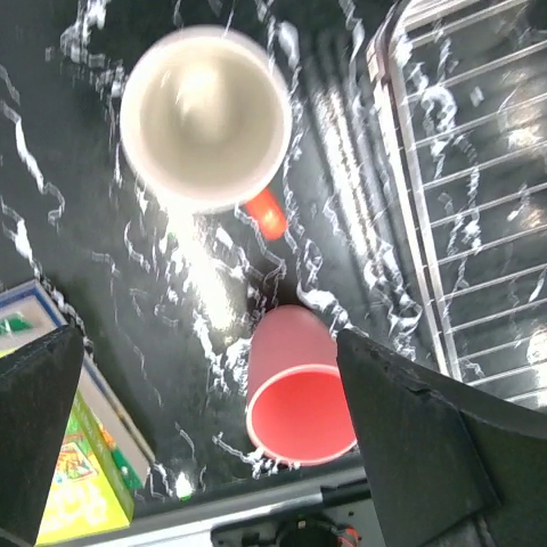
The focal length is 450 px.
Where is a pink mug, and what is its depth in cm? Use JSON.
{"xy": [298, 413], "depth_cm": 32.9}
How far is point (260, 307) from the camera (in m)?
0.367
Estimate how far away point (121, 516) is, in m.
0.385
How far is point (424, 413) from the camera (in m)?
0.089
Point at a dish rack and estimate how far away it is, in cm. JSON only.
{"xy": [474, 79], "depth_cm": 29.6}
